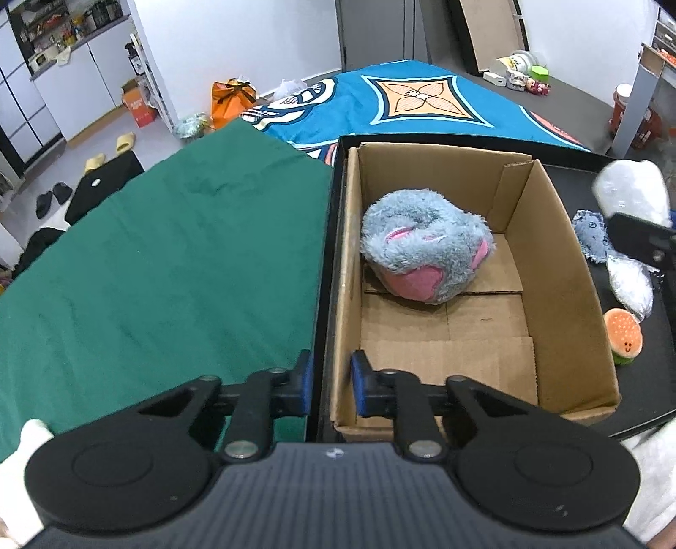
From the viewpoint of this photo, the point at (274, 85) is 1.267 m away.
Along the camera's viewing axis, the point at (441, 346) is 0.221 m out.
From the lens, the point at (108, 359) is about 0.259 m away.
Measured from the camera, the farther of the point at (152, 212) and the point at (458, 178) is the point at (152, 212).
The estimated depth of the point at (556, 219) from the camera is 0.179 m.
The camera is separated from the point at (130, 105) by 1.350 m.
